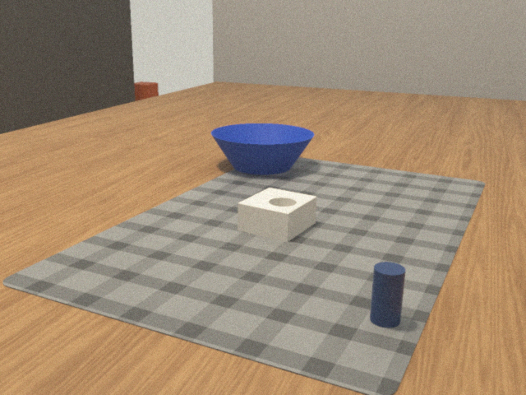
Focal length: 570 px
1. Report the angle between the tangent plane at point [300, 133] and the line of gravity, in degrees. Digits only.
31
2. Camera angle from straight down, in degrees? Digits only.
72
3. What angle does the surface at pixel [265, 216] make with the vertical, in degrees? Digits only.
0
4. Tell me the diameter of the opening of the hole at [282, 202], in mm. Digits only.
31
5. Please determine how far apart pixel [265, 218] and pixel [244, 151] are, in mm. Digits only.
224
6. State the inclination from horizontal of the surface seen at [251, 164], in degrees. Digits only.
57
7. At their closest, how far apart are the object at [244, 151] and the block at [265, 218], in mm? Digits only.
134
